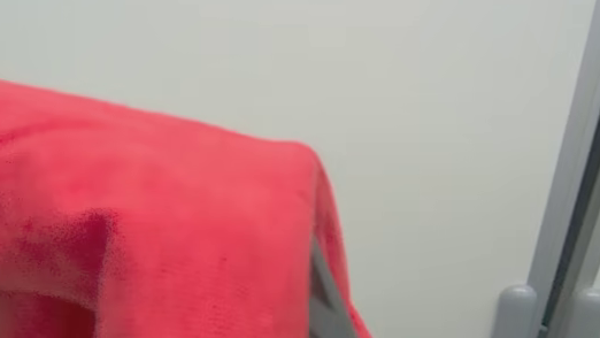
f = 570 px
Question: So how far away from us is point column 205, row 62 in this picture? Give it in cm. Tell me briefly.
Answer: In this image, the depth of point column 205, row 62 is roughly 56.2 cm.

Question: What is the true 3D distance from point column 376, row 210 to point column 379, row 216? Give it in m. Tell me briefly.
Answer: Straight-line distance, point column 376, row 210 to point column 379, row 216: 0.008 m.

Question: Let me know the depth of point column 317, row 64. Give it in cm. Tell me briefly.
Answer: Along the camera's viewing axis, point column 317, row 64 is 55.6 cm out.

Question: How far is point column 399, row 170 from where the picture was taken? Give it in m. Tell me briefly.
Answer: The depth of point column 399, row 170 is 0.595 m.

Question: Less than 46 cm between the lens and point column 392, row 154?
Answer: no

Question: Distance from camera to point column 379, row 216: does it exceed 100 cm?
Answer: no

